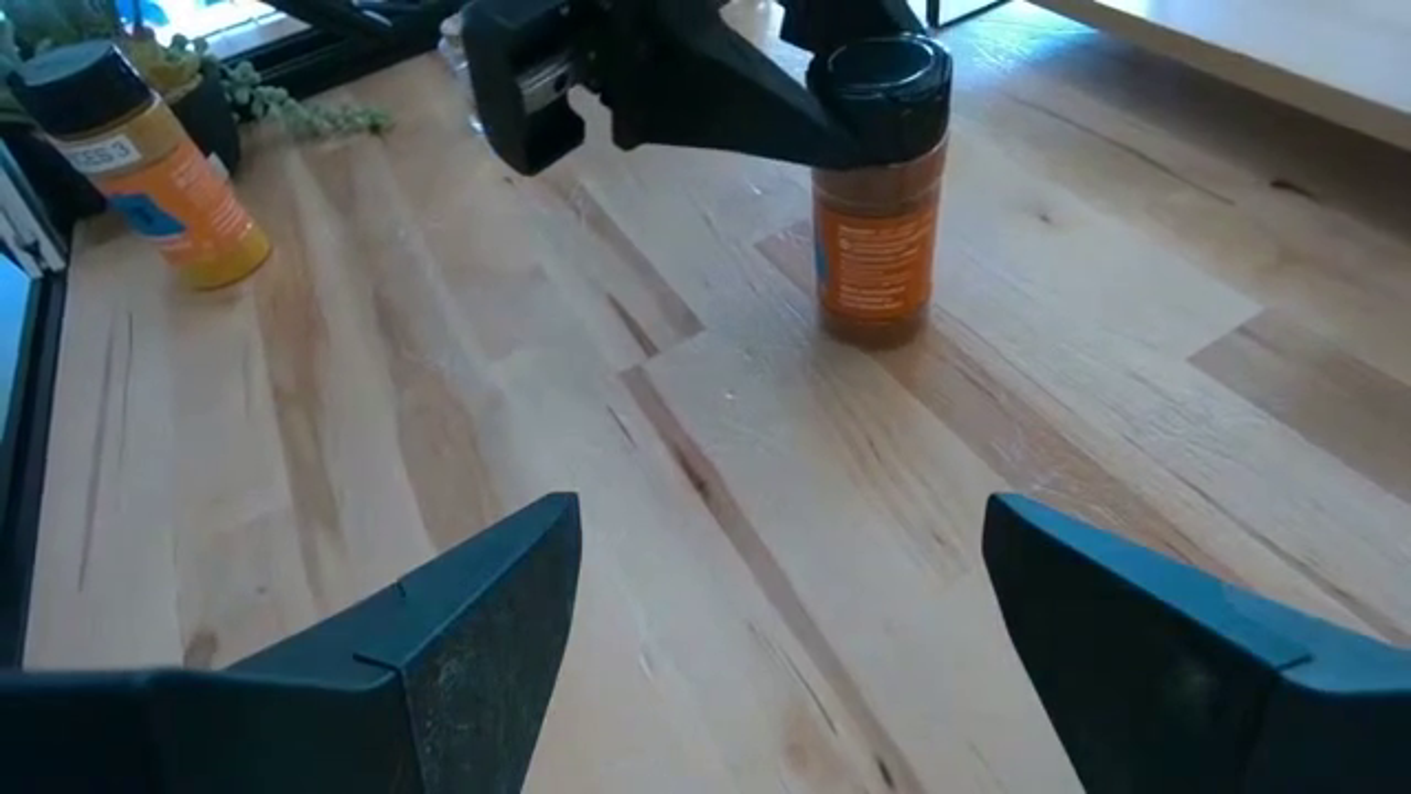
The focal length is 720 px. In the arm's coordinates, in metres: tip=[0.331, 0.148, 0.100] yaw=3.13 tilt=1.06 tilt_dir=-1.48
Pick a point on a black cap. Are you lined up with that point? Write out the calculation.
Black cap: at (80, 87)
Where the gripper would land, going straight down: (827, 730)
Offset right in the picture ≈ -0.292 m
Offset up in the picture ≈ 0.241 m
Picture right, in the arm's axes = (cos(yaw), sin(yaw)) = (cos(3.13), sin(3.13)) = (-1.000, 0.012)
Picture up, in the arm's axes = (-sin(yaw), cos(yaw)) = (-0.012, -1.000)
Move = offset right × picture right + offset up × picture up = -0.292 × (-1.000, 0.012) + 0.241 × (-0.012, -1.000) = (0.289, -0.245) m
Goal = tip + move = (0.331, 0.148) + (0.289, -0.245) = (0.620, -0.097) m
Distance to move = √(0.289² + (-0.245)²) = 0.379 m
Lined up (within 0.02 m)? 0.379 ≥ 0.02, so no
